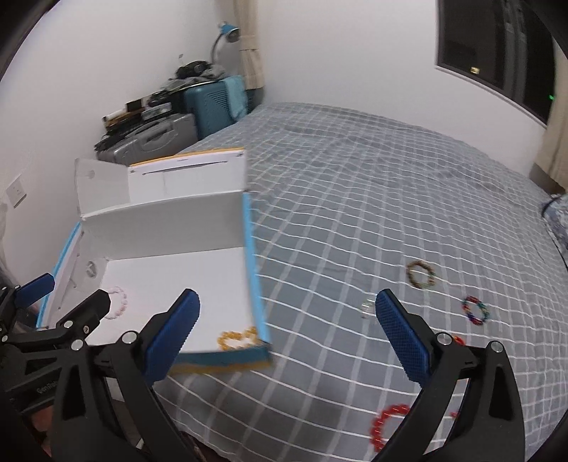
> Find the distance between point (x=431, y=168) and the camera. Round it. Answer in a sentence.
In camera coordinates, point (x=431, y=168) has a depth of 70 cm.
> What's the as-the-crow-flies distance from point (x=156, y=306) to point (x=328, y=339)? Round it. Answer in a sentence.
The distance from point (x=156, y=306) to point (x=328, y=339) is 27 cm.
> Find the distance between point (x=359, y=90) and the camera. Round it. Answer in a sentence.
Measured from the camera, point (x=359, y=90) is 92 cm away.
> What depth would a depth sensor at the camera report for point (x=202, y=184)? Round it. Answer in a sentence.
From where the picture was taken, point (x=202, y=184) is about 52 cm away.
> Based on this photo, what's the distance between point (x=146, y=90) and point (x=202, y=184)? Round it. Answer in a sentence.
As the crow flies, point (x=146, y=90) to point (x=202, y=184) is 78 cm.
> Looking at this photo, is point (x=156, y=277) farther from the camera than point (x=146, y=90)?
no
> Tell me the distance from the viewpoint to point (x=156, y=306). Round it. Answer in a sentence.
From the viewpoint of this photo, point (x=156, y=306) is 30 cm away.
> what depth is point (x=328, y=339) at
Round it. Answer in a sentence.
The picture puts point (x=328, y=339) at a depth of 27 cm.
